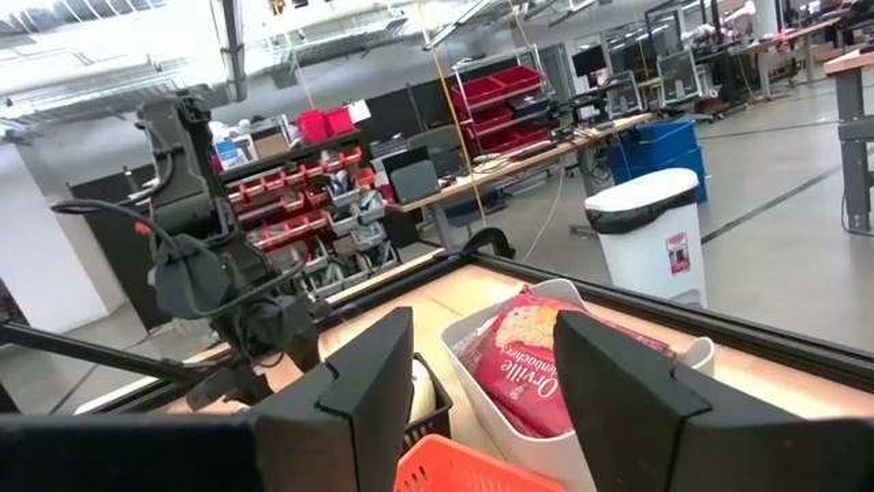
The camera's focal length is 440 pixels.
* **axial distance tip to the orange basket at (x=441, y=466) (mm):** 127
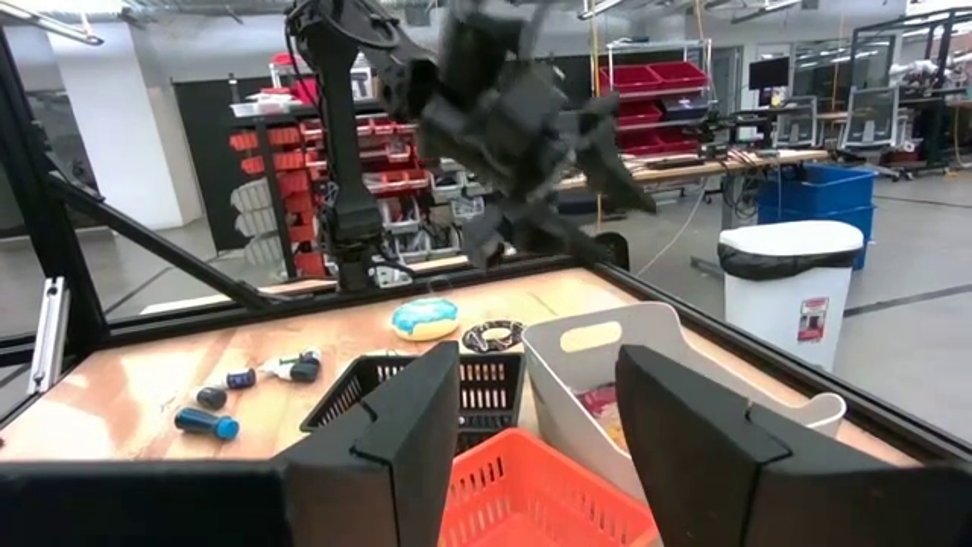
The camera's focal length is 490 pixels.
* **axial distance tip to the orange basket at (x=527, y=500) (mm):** 134
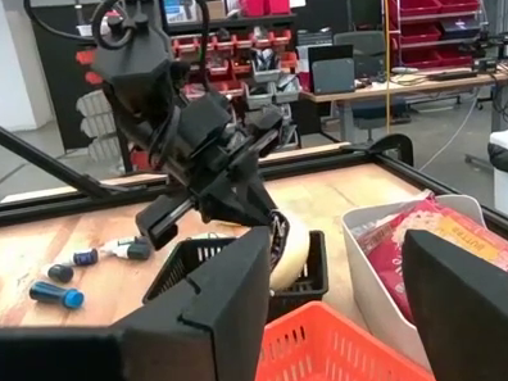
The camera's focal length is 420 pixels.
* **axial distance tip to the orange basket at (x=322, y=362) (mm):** 135
